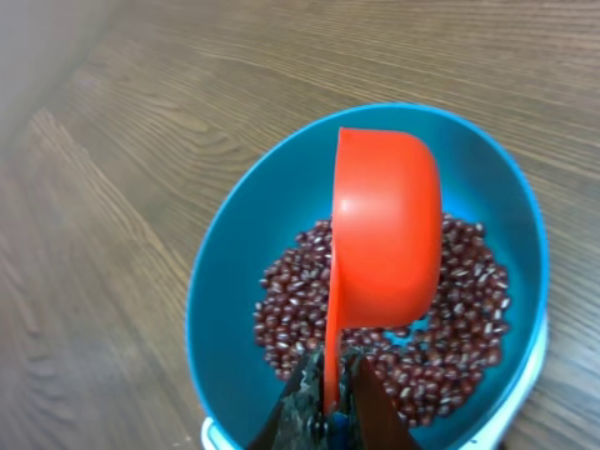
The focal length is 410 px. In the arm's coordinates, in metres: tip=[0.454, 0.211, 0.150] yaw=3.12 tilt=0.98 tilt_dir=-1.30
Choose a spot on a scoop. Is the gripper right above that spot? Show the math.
Scoop: pixel (388, 198)
Where the gripper would land: (440, 404)
Offset right in the image ≈ 0.015 m (measured parallel to the ground, though from here the point appears left of the landing spot)
Offset up in the image ≈ 0.039 m
Image right, in the arm's axes = (cos(yaw), sin(yaw)) = (cos(3.12), sin(3.12)) = (-1.000, 0.022)
Image up, in the arm's axes = (-sin(yaw), cos(yaw)) = (-0.022, -1.000)
Move = offset right · image right + offset up · image up = 0.015 · (-1.000, 0.022) + 0.039 · (-0.022, -1.000) = (-0.016, -0.039) m
Target = tip + move = (0.454, 0.211) + (-0.016, -0.039) = (0.438, 0.172) m
Length of the move = √((-0.016)² + (-0.039)²) = 0.042 m
Lined up (within 0.02 m)? 0.042 ≥ 0.02, so no
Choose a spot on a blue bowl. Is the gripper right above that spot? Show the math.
Blue bowl: pixel (279, 199)
Where the gripper would land: (440, 404)
Offset right in the image ≈ -0.078 m
Offset up in the image ≈ 0.111 m
Image right, in the arm's axes = (cos(yaw), sin(yaw)) = (cos(3.12), sin(3.12)) = (-1.000, 0.022)
Image up, in the arm's axes = (-sin(yaw), cos(yaw)) = (-0.022, -1.000)
Move = offset right · image right + offset up · image up = -0.078 · (-1.000, 0.022) + 0.111 · (-0.022, -1.000) = (0.076, -0.113) m
Target = tip + move = (0.454, 0.211) + (0.076, -0.113) = (0.530, 0.098) m
Length of the move = √(0.076² + (-0.113)²) = 0.136 m
Lined up (within 0.02 m)? 0.136 ≥ 0.02, so no
